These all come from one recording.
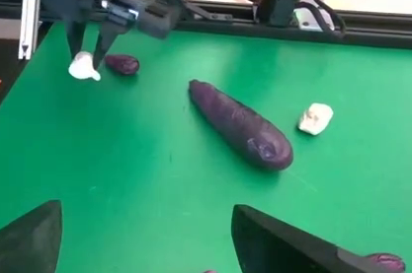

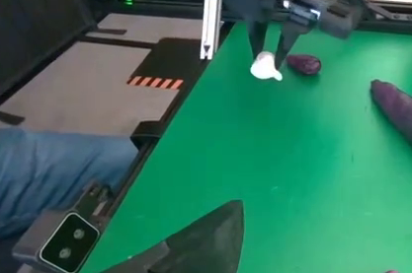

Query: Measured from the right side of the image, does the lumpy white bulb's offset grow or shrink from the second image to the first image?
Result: grow
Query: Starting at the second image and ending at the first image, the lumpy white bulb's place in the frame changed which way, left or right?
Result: left
